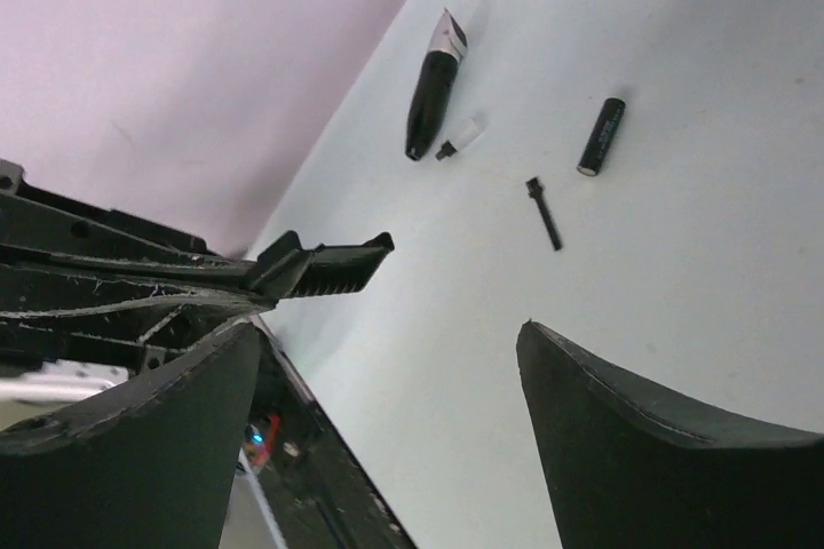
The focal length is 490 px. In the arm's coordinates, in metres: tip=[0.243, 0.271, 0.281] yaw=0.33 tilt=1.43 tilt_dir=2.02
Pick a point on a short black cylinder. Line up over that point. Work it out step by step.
Short black cylinder: at (612, 109)
Where the gripper would land: (638, 450)
Error right in the image: about 0.047 m (measured in the arm's xy plane; from this camera angle, the point appears left of the landing spot)
Error up in the image: about 0.265 m
Image right, in the arm's axes = (cos(yaw), sin(yaw)) = (cos(0.33), sin(0.33)) = (0.946, 0.324)
Image up, in the arm's axes = (-sin(yaw), cos(yaw)) = (-0.324, 0.946)
Move = error right * image right + error up * image up = 0.047 * (0.946, 0.324) + 0.265 * (-0.324, 0.946) = (-0.041, 0.266) m
Goal = tip + move = (0.243, 0.271) + (-0.041, 0.266) = (0.202, 0.537) m
Length of the move = sqrt((-0.041)^2 + 0.266^2) = 0.269 m
Lined up before the move (within 0.02 m)? 0.269 >= 0.02, so no
